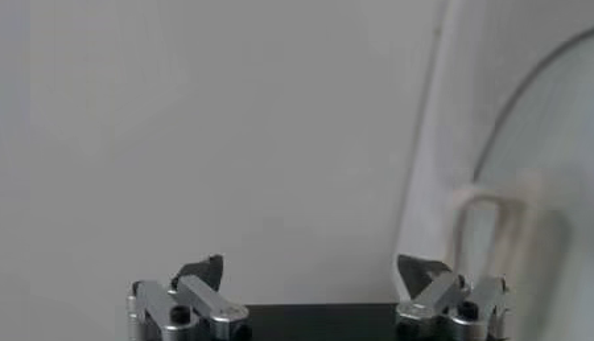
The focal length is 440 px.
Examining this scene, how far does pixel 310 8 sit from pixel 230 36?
12.6cm

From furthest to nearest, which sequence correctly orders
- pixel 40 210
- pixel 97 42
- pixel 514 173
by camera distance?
pixel 40 210 → pixel 97 42 → pixel 514 173

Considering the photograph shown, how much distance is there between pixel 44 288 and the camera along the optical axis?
2.380 feet

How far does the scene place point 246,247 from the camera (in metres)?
0.708

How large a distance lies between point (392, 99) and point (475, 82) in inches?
7.95

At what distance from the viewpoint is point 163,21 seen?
0.641 metres

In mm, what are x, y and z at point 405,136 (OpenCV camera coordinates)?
(165, -51, 668)

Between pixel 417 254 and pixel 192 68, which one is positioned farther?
pixel 192 68

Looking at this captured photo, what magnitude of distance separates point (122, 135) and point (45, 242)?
9.00 inches

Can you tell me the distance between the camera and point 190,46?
648mm

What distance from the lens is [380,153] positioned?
0.674m

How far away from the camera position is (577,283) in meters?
0.251

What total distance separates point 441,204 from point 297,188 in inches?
9.62

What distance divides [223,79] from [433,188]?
0.341m

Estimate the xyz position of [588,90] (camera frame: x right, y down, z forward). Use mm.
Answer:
(177, -49, 268)

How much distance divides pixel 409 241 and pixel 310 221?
15.9 centimetres

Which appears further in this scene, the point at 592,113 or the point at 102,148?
the point at 102,148

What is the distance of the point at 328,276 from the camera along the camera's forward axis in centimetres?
71.4

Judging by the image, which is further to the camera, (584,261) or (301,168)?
(301,168)

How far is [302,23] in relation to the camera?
2.101ft

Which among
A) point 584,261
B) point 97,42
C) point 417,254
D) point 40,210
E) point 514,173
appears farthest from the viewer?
point 40,210

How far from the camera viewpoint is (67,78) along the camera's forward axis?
65.7cm

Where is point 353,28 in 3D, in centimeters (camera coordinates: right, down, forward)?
(8.2, -20.9, 64.0)
